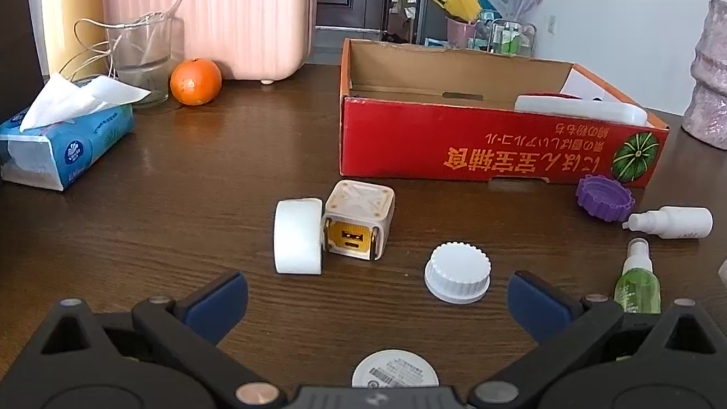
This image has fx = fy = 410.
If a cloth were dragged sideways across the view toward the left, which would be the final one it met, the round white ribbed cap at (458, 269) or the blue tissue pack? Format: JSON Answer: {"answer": "the blue tissue pack"}
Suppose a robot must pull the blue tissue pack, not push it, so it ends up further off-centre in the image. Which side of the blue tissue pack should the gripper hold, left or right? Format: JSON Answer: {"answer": "left"}
